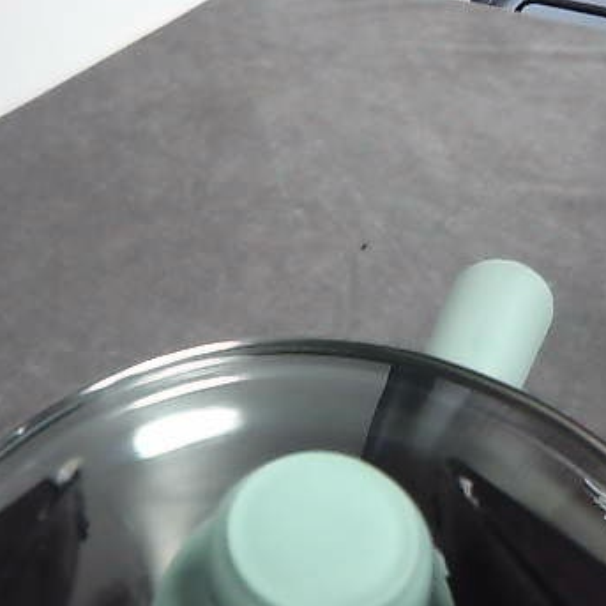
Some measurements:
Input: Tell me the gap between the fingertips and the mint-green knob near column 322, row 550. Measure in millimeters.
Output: About 15 millimeters
